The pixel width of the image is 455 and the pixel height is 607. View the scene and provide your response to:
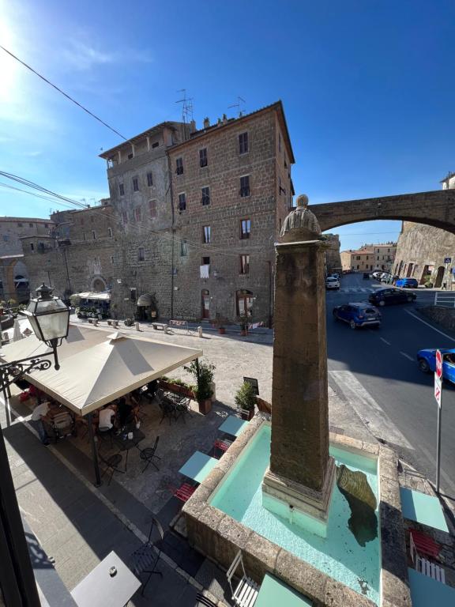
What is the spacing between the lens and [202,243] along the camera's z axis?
64.6 feet

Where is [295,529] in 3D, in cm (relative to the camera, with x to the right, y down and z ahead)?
(110, 368, 407)

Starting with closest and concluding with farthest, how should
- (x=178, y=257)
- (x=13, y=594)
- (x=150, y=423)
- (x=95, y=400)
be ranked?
(x=13, y=594)
(x=95, y=400)
(x=150, y=423)
(x=178, y=257)

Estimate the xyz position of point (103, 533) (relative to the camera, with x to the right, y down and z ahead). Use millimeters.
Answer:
(-2105, 3908, 4254)

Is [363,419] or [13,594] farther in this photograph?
[363,419]

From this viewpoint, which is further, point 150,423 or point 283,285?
point 150,423

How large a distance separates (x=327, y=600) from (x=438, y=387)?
3.95 m

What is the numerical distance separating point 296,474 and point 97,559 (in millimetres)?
3359

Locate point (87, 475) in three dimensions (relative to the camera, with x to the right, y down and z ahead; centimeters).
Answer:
(-306, 375, 545)

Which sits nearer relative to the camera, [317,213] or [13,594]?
[13,594]

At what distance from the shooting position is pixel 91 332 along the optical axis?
28.1ft

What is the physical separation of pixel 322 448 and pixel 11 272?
49.4 meters

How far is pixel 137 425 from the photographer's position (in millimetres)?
6766

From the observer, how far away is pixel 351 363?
35.8 ft

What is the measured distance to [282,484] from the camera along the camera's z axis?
4.21 meters

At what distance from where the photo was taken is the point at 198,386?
7.52 metres

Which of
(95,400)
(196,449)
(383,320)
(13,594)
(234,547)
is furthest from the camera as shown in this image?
(383,320)

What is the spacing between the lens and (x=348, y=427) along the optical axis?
22.2ft

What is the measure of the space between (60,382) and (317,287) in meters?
5.89

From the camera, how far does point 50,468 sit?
18.5ft

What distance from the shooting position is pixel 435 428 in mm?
6633

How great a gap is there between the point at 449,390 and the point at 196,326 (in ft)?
49.9

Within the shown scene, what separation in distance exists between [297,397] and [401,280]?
34797 mm
